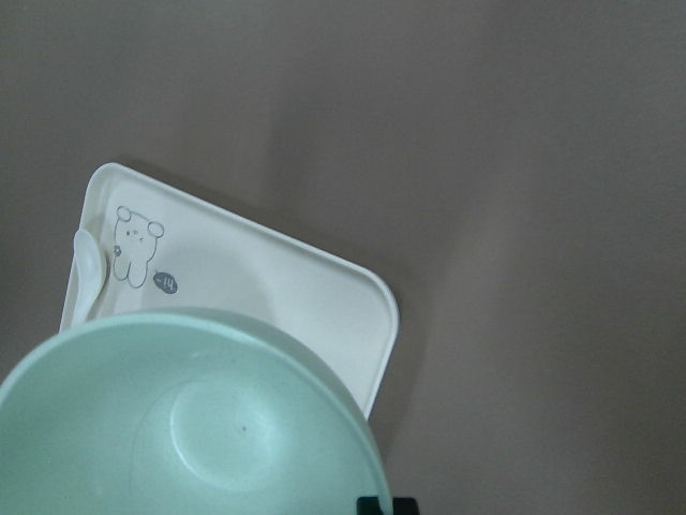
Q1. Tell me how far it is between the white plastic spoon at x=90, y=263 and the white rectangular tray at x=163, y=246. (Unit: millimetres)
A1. 78

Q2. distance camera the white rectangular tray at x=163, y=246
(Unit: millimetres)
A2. 403

